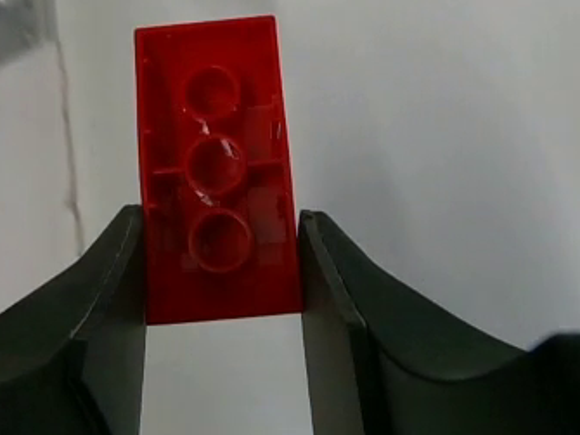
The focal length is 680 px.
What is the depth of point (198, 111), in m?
0.15
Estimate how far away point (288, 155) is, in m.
0.14
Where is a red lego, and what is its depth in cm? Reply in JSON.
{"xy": [213, 134], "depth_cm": 14.5}
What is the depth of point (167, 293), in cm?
13.5
